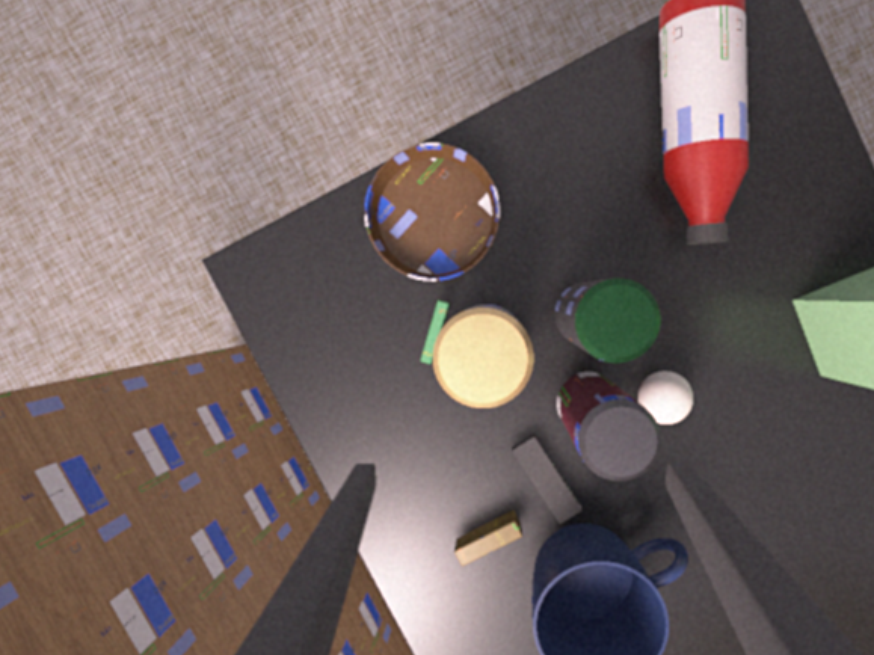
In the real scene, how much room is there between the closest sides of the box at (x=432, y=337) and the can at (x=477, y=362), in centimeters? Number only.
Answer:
0.6
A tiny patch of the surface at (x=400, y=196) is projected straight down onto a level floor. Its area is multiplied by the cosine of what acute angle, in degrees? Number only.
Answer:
0
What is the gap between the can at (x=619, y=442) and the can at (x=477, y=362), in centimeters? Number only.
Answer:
4.2
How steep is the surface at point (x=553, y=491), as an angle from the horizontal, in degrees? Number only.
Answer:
0
